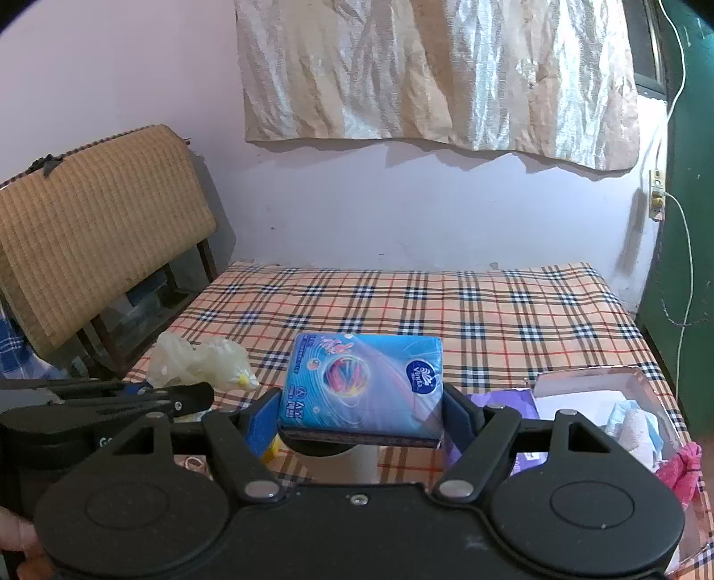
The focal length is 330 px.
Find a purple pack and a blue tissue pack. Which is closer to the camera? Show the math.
Purple pack: at (519, 399), depth ~ 29.2 cm
Blue tissue pack: at (370, 389), depth ~ 12.6 cm
Depths: 12.6 < 29.2
Closer to the camera: blue tissue pack
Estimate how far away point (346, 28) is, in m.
0.72
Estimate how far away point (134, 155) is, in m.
0.75
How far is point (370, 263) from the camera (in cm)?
117.0
